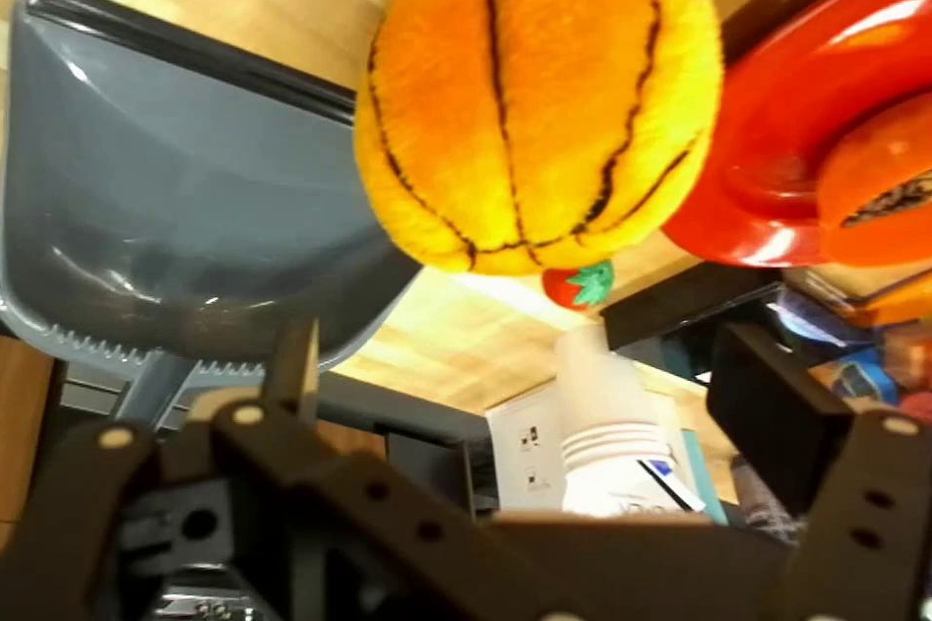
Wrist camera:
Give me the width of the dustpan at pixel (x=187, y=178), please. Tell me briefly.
Somewhere near 21.6 cm.

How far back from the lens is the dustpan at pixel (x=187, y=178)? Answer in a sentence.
It's 36.8 cm away.

